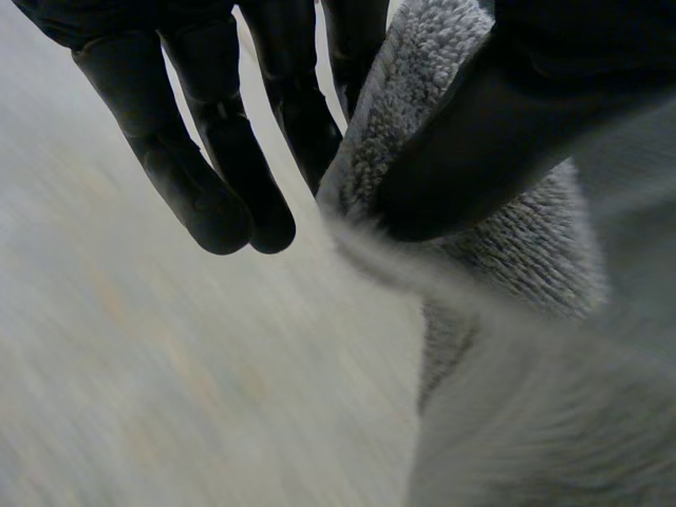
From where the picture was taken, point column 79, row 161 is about 570 mm away.
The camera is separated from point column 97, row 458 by 480 mm.
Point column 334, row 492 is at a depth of 488 mm.
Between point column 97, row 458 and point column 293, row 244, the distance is 345 mm.
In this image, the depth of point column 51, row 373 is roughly 501 mm.
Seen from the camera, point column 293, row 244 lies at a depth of 561 mm.
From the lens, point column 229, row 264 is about 547 mm away.
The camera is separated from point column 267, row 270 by 548 mm.
